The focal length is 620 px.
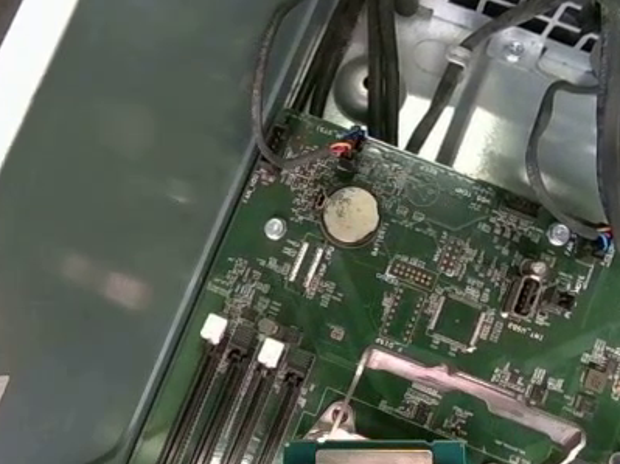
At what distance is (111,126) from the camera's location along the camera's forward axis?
113mm

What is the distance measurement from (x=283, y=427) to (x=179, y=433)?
0.120 feet

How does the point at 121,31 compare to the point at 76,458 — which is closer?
the point at 121,31

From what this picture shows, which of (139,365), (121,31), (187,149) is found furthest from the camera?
(139,365)

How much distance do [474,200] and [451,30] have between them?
7.6 centimetres

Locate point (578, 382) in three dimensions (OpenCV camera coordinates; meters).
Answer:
(0.093, 0.052, 0.209)

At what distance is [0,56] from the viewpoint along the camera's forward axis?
0.077m

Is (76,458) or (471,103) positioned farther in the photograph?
(471,103)

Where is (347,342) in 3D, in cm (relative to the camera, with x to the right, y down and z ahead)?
(1.3, 3.9, 21.6)

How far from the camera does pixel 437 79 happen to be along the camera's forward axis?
24.7 cm

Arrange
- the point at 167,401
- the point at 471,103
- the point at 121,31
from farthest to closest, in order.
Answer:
the point at 471,103 > the point at 167,401 > the point at 121,31

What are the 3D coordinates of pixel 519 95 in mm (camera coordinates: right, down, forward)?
(82, -53, 240)

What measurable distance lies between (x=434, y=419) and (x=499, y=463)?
26 millimetres

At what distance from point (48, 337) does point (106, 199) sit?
0.102 ft

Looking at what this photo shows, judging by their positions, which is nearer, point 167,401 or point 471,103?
point 167,401

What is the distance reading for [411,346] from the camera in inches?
8.44

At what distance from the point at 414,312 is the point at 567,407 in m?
0.062

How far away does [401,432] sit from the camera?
21.0cm

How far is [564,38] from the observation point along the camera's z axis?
0.751 ft

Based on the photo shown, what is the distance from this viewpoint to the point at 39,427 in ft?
0.459

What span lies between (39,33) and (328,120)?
0.174m

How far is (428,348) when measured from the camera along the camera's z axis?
21.4 centimetres

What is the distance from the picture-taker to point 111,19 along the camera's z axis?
0.320ft
